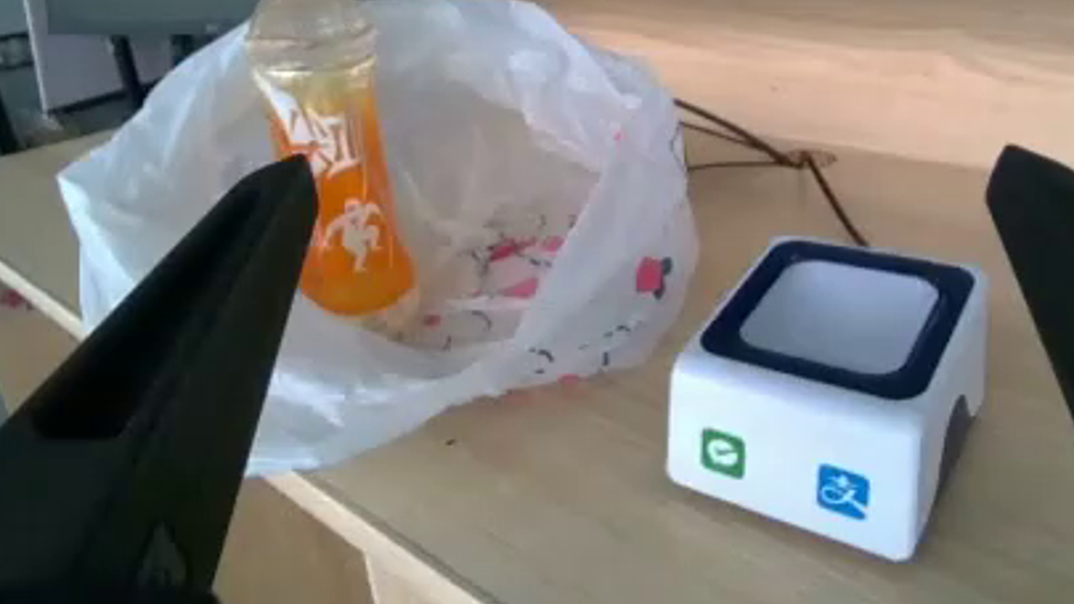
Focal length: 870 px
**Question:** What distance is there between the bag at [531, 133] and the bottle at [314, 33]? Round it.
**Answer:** 17 cm

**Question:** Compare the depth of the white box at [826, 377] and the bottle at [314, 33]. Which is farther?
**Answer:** the bottle

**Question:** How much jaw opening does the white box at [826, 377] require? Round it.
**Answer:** 11 cm

